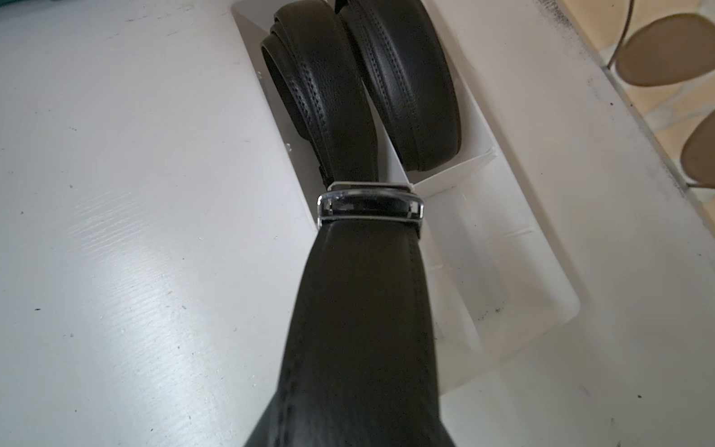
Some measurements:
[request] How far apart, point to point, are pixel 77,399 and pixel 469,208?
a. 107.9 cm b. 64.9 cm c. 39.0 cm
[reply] c. 39.0 cm
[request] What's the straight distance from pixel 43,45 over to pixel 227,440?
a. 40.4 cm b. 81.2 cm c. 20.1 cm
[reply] a. 40.4 cm
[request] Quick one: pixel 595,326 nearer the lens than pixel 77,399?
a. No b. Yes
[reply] a. No
